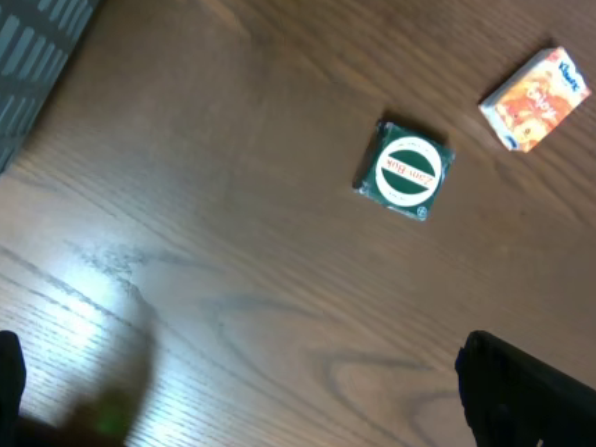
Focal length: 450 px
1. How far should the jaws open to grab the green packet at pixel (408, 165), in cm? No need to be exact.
6 cm
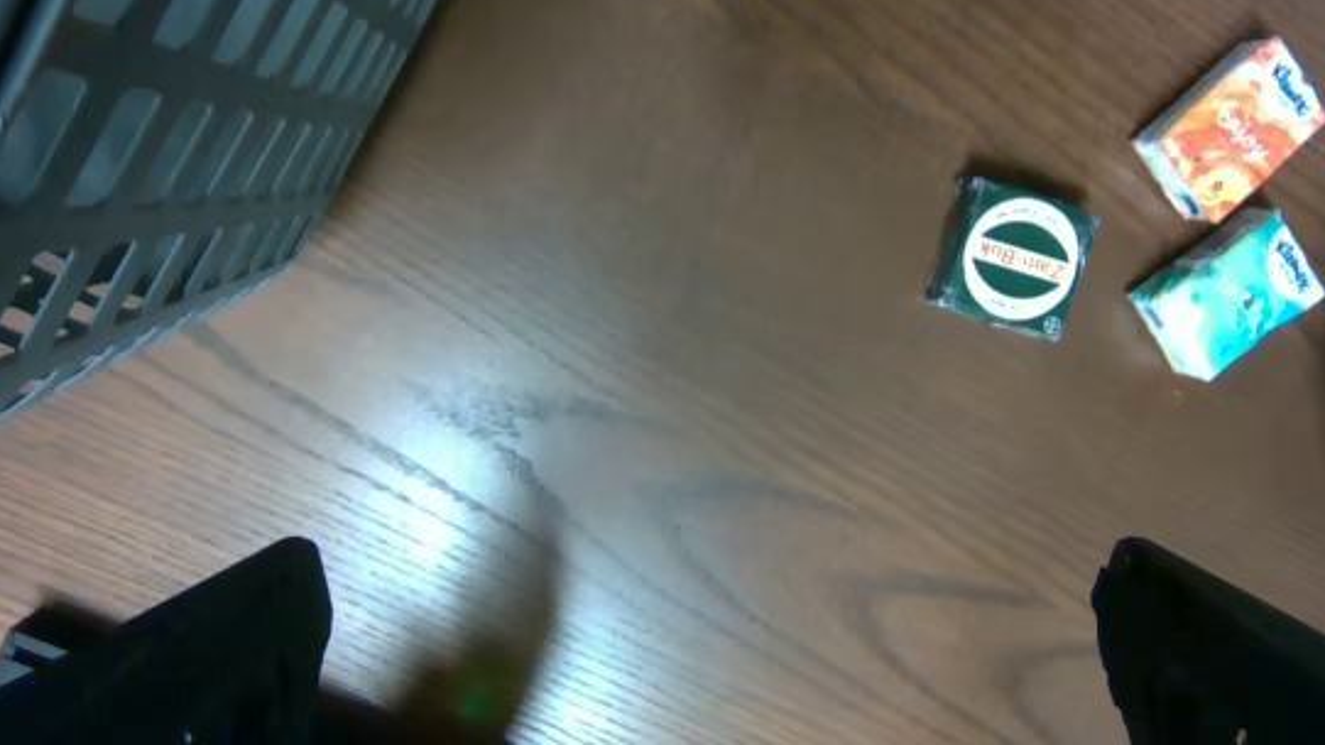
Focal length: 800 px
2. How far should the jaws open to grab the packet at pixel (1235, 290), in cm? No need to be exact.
5 cm
